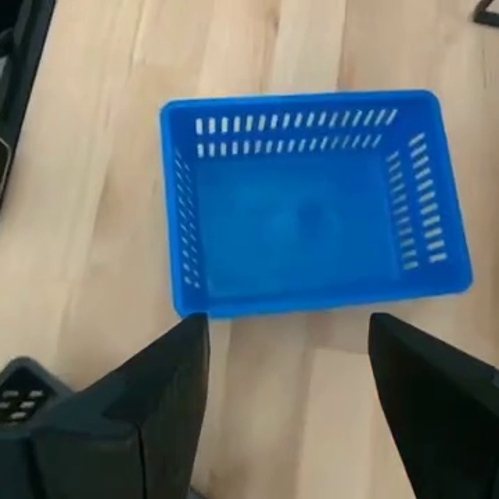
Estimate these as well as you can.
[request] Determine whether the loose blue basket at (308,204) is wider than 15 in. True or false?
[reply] False.
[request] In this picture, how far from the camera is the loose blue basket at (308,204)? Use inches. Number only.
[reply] 11.3
